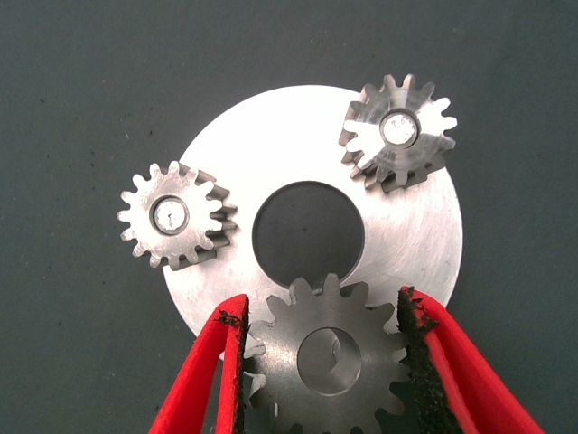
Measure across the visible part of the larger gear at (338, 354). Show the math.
Actual size ~ 3.8 cm
Edge pixels: (254, 354), (404, 354)
Apparent size = 404 - 254 = 150 px
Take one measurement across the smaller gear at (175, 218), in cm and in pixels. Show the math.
Actual size ~ 4.6 cm
Edge pixels: (121, 196), (228, 240)
Apparent size = sqrt((228 - 121)**2 + (240 - 196)**2) = 116 px
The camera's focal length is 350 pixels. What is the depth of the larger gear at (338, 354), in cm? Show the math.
Distance from the camera = focal length * actual size / apparent size = 350 * 3.8 / 150 = 8.9 cm
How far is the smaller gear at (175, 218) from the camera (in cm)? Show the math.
Distance from the camera = focal length * actual size / apparent size = 350 * 4.6 / 116 = 13.9 cm
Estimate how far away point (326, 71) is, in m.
0.166
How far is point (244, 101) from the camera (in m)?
0.158
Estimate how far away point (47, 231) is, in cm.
16.5
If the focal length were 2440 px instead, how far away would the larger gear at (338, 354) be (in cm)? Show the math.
Distance from the camera = focal length * actual size / apparent size = 2440 * 3.8 / 150 = 61.8 cm
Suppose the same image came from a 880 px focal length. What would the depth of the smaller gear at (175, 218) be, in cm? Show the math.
Distance from the camera = focal length * actual size / apparent size = 880 * 4.6 / 116 = 34.9 cm
